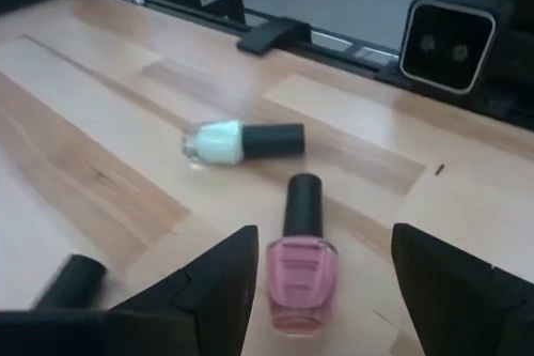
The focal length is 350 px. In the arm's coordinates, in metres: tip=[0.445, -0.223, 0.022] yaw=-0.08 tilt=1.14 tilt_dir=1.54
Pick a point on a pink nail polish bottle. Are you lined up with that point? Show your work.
Pink nail polish bottle: at (301, 254)
Going straight down, the gripper lands at: (331, 258)
Gap right in the image ≈ -0.010 m
Gap up in the image ≈ 0.001 m
Image right, in the arm's axes = (cos(yaw), sin(yaw)) = (cos(-0.08), sin(-0.08)) = (0.997, -0.080)
Image up, in the arm's axes = (-sin(yaw), cos(yaw)) = (0.080, 0.997)
Move = gap right × image right + gap up × image up = -0.010 × (0.997, -0.080) + 0.001 × (0.080, 0.997) = (-0.010, 0.002) m
Target = tip + move = (0.445, -0.223) + (-0.010, 0.002) = (0.435, -0.221) m
Distance to move = √((-0.010)² + 0.002²) = 0.010 m
Lined up (within 0.02 m)? 0.010 < 0.02, so yes
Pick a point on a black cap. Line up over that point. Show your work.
Black cap: at (303, 195)
Going straight down, the gripper lands at: (331, 258)
Gap right in the image ≈ -0.010 m
Gap up in the image ≈ 0.031 m
Image right, in the arm's axes = (cos(yaw), sin(yaw)) = (cos(-0.08), sin(-0.08)) = (0.997, -0.080)
Image up, in the arm's axes = (-sin(yaw), cos(yaw)) = (0.080, 0.997)
Move = gap right × image right + gap up × image up = -0.010 × (0.997, -0.080) + 0.031 × (0.080, 0.997) = (-0.007, 0.032) m
Target = tip + move = (0.445, -0.223) + (-0.007, 0.032) = (0.438, -0.191) m
Distance to move = √((-0.007)² + 0.032²) = 0.033 m
Lined up already (within 0.02 m)? 0.033 ≥ 0.02, so no
